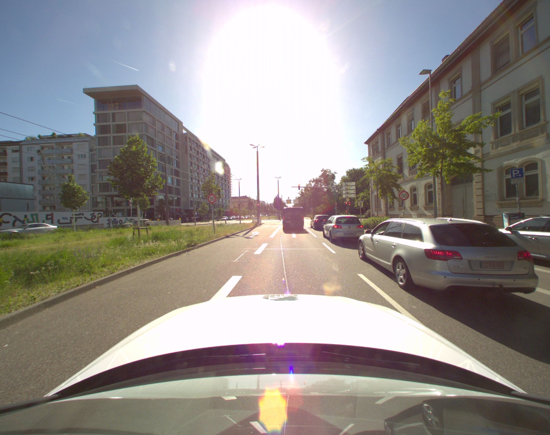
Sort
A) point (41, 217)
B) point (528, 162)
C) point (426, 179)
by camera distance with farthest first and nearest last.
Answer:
point (41, 217) → point (426, 179) → point (528, 162)

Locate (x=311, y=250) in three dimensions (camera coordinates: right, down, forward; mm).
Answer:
(1534, 1350, 8996)

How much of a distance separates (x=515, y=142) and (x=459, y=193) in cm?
530

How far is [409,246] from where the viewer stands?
4.22 metres

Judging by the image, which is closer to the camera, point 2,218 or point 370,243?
point 370,243

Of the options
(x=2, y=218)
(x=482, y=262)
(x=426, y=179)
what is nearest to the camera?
(x=482, y=262)

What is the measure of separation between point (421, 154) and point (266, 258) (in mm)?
10916

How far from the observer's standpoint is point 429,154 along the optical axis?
11.8 metres

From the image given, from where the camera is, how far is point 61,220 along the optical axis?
31.1 metres

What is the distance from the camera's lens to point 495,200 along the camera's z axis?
12.8m

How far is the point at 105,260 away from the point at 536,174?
1897 cm

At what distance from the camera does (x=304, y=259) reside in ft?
23.7

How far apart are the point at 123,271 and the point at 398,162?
1063 inches

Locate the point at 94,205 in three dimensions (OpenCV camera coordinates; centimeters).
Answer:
(-5219, -343, 6252)

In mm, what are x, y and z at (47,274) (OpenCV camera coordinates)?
(-5610, 1379, 5388)

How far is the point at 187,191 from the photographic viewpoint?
7563 centimetres

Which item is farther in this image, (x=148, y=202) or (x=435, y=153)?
(x=148, y=202)

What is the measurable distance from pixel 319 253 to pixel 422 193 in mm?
17117

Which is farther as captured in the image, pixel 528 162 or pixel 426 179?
pixel 426 179

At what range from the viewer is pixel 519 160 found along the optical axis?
446 inches

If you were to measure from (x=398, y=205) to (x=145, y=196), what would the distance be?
24.9m

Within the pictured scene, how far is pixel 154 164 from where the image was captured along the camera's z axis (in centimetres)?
1090

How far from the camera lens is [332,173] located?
78905 millimetres
